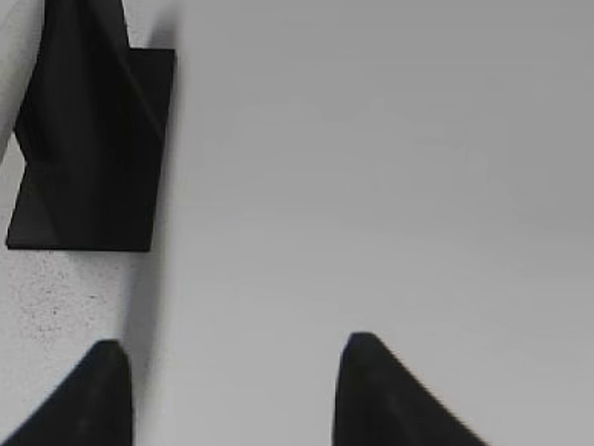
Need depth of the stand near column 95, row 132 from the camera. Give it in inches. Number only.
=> 15.3
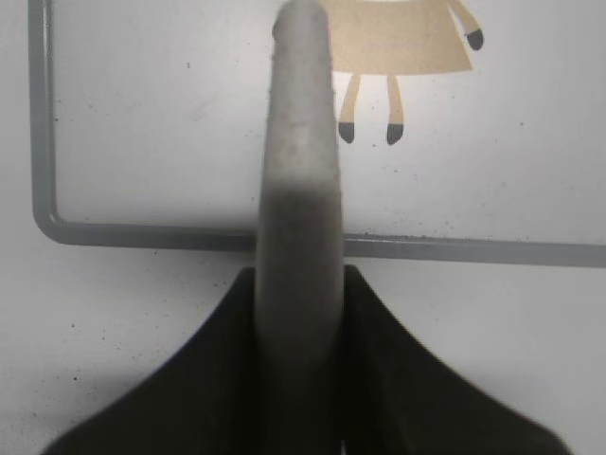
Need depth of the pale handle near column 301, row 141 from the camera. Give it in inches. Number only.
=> 3.7
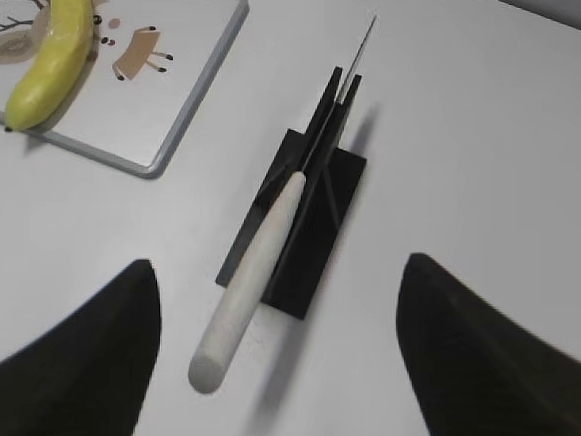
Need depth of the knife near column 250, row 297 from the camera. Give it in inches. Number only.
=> 10.1
